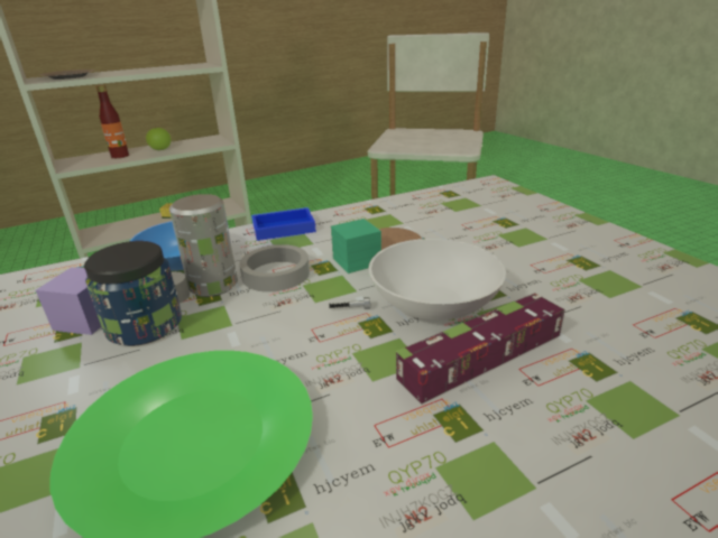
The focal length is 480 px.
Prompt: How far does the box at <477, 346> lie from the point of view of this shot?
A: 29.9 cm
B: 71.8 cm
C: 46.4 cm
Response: C

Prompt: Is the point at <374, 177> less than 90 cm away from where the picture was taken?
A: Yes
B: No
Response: B

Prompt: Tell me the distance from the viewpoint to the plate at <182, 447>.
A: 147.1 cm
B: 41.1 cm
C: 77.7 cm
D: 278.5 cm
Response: B

